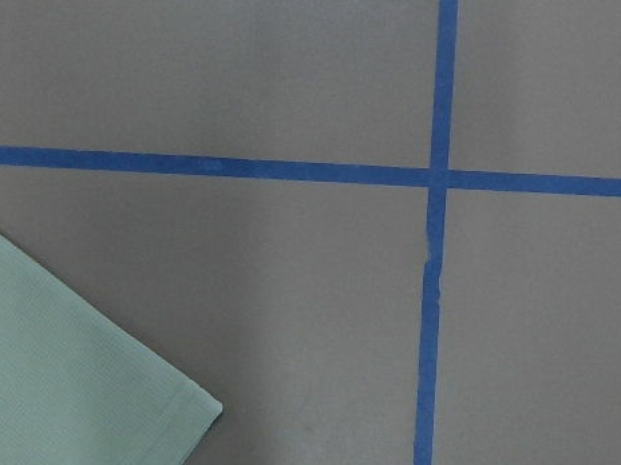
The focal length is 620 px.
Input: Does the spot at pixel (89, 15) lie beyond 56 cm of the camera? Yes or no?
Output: No
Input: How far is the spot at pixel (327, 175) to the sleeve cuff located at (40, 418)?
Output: 20.1 cm
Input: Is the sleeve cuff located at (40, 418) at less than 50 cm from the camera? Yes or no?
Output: Yes
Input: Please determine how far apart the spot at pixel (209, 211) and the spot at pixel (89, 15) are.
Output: 12.1 cm
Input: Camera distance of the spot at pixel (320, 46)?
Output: 33.1 cm
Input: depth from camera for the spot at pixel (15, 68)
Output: 33.5 cm
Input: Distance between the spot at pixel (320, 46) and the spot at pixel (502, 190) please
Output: 12.5 cm
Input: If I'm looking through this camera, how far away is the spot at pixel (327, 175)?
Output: 33.3 cm
